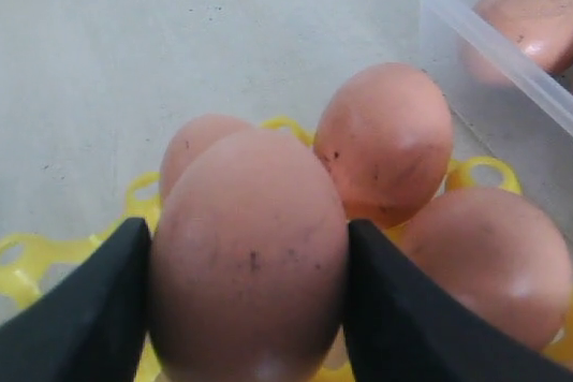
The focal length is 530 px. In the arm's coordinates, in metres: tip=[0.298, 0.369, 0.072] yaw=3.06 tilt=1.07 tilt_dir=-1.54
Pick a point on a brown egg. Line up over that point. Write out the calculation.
Brown egg: pixel (248, 287)
Where the gripper would land: (249, 255)
Offset right in the picture ≈ 0.006 m
Offset up in the picture ≈ -0.019 m
Picture right, in the arm's axes = (cos(yaw), sin(yaw)) = (cos(3.06), sin(3.06)) = (-0.997, 0.082)
Picture up, in the arm's axes = (-sin(yaw), cos(yaw)) = (-0.082, -0.997)
Move = offset right * picture right + offset up * picture up = 0.006 * (-0.997, 0.082) + (-0.019) * (-0.082, -0.997) = (-0.004, 0.019) m
Target = tip + move = (0.298, 0.369) + (-0.004, 0.019) = (0.294, 0.388) m
Distance to move = sqrt((-0.004)^2 + 0.019^2) = 0.019 m
Lined up before the move (within 0.02 m)? 0.019 < 0.02, so yes
